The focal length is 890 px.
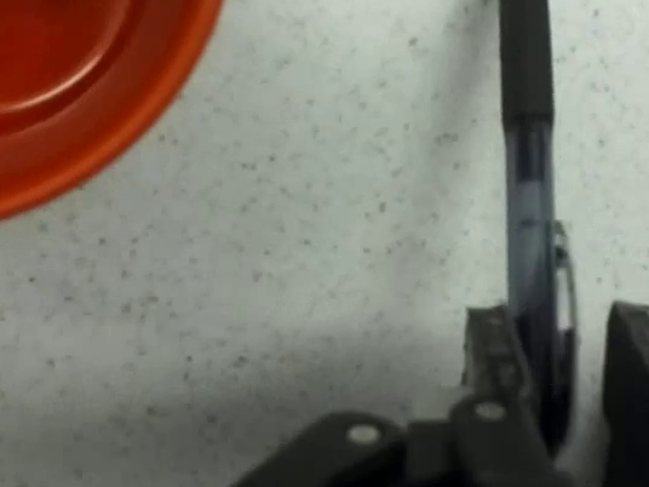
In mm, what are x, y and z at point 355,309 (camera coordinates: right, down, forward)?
(8, 17, 223)

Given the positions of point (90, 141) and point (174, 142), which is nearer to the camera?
point (90, 141)

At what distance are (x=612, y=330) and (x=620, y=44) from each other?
96 mm

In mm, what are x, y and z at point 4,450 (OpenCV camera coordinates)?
(-72, 47, 208)

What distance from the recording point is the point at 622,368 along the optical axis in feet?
0.52

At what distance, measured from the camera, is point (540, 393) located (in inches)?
6.40

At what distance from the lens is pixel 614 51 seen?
22.8 cm

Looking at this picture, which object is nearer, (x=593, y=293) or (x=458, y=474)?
(x=458, y=474)

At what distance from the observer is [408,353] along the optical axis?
0.752ft

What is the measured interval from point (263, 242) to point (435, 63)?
0.06 metres

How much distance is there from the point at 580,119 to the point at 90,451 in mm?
147

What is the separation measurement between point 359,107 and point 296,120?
0.02 metres

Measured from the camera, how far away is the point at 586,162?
0.761 ft

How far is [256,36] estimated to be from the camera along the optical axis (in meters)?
0.20

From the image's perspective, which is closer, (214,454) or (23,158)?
(23,158)

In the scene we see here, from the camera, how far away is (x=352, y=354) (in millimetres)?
225

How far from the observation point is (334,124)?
21.3 cm

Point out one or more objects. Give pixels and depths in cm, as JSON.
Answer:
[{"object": "pen", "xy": [529, 66], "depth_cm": 18.2}]
